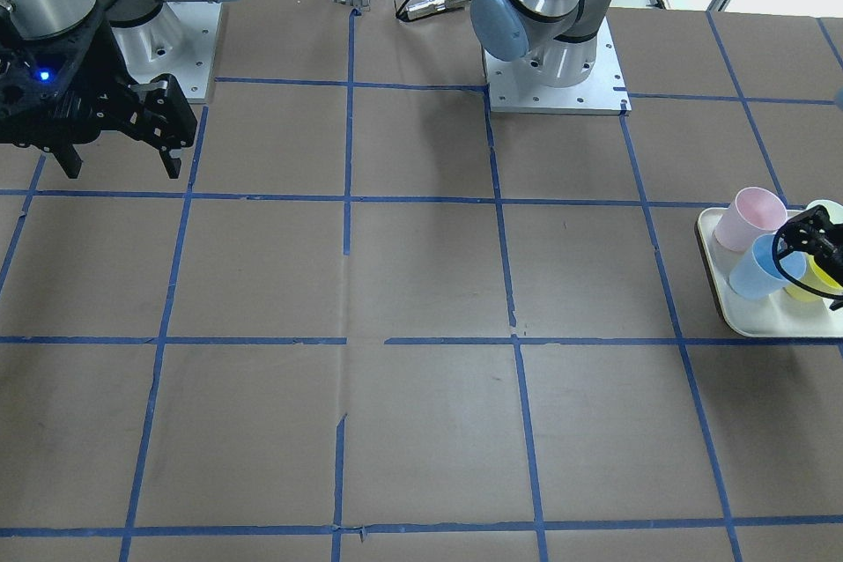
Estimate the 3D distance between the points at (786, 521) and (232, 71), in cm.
106.8
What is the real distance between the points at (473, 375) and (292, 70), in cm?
62.8
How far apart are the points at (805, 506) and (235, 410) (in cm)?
73.1
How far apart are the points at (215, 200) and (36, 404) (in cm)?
37.1
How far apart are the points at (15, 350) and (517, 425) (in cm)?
68.0
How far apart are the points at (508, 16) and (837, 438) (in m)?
0.729
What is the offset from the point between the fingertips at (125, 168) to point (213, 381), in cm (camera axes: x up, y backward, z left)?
-25.2, -25.4, -0.7
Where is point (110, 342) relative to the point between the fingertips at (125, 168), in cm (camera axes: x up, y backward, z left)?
-20.1, -26.6, 13.7
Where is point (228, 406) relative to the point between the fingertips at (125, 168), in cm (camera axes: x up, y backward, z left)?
-28.0, -23.2, -3.3
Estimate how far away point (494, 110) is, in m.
1.080
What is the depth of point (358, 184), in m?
0.985
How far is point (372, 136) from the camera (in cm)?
103.5
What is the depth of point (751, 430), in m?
0.818
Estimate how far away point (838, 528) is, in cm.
76.2
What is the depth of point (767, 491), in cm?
77.5
